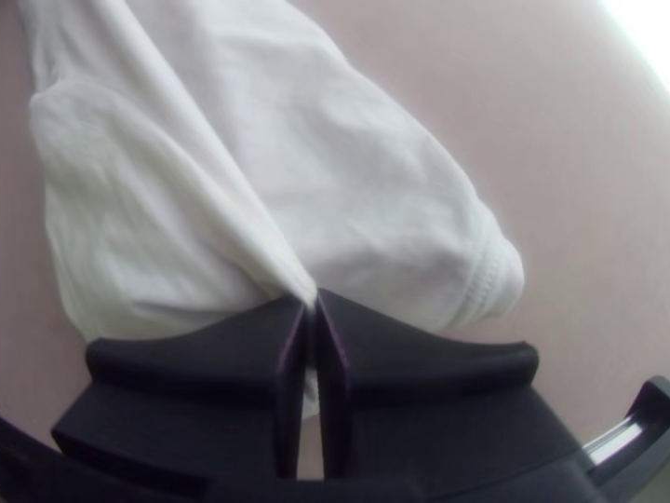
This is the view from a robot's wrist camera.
Please report the distance between the lens and pixel (68,386).
The range from the camera to pixel (68,386) is 14.0 cm.
How far away does pixel (49,247) sit from the point where this was shot?
The distance from the camera to pixel (49,247) is 13.6 cm.
Checking: how far is pixel (574,216) from my camera right now?
Looking through the camera, pixel (574,216) is about 14.3 cm away.
I'd like the distance from the camera to pixel (562,333).
The depth at pixel (562,333) is 14.5 cm.
